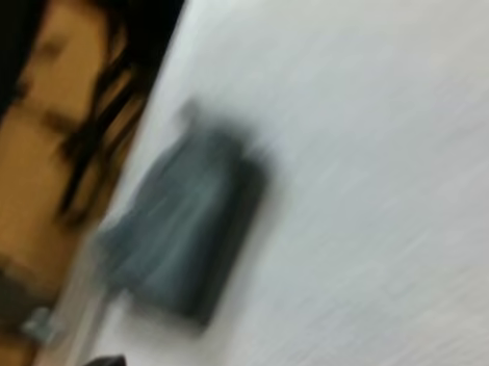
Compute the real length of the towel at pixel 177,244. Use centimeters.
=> 18.9 cm
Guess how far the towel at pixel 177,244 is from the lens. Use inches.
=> 21.4 in
